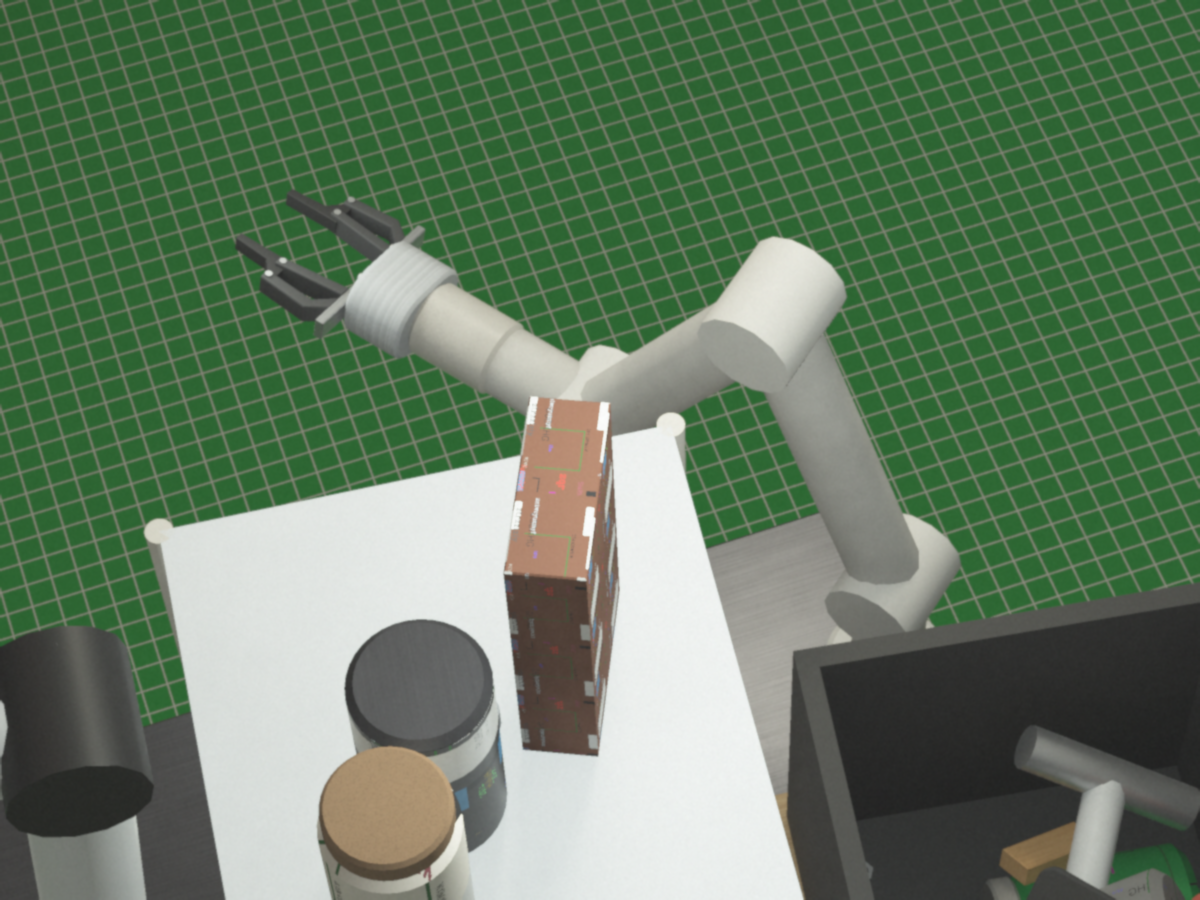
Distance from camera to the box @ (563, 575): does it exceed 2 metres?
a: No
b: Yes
a

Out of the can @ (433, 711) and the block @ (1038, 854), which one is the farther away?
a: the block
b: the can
a

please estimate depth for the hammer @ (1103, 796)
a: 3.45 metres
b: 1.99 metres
b

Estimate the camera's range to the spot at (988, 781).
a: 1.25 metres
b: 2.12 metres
b

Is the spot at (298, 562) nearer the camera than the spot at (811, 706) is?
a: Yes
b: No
a

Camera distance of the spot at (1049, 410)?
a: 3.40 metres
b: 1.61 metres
a

